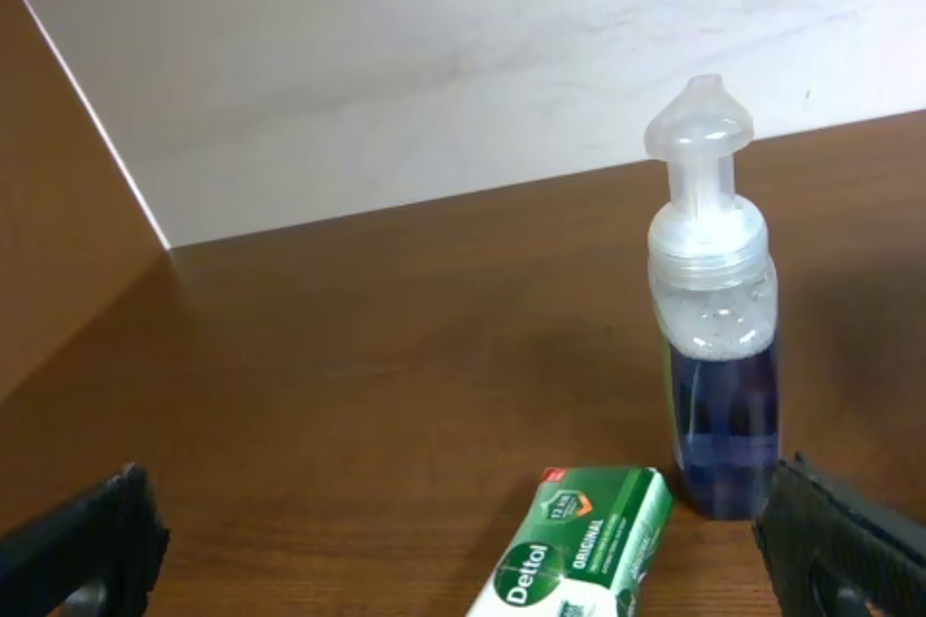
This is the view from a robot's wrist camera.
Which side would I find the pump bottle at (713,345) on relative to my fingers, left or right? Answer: I'm going with right.
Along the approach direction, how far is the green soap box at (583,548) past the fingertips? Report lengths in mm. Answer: About 90 mm along the axis.
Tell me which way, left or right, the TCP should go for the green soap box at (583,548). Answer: I'm going with right.
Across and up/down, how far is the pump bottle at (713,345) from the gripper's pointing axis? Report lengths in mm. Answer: Move the gripper 87 mm right and 45 mm down.
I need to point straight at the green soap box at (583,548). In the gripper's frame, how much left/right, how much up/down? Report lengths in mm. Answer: It's 43 mm right and 117 mm down.
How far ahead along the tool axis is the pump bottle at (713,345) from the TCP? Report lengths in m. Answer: 0.115 m forward.
